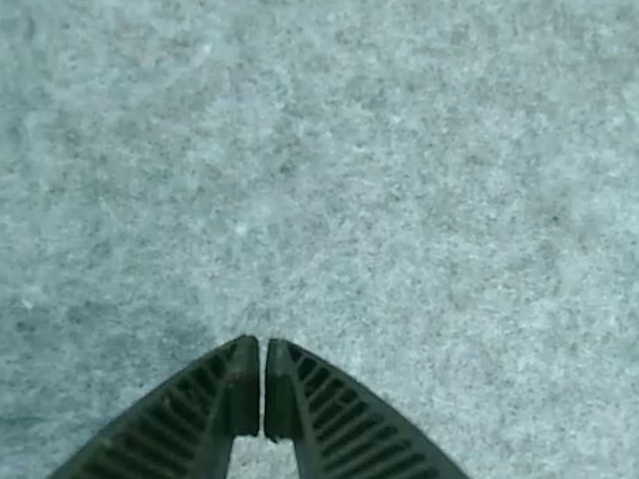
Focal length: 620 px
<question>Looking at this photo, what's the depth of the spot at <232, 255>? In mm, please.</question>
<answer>I'd say 155 mm.</answer>
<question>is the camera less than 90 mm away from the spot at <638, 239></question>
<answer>No</answer>
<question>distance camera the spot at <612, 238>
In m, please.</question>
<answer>Approximately 0.185 m.</answer>
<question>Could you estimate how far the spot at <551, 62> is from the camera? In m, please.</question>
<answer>Around 0.191 m.</answer>
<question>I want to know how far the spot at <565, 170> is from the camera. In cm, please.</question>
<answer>Its depth is about 18.5 cm.</answer>
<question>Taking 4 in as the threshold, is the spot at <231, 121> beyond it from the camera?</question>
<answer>Yes</answer>
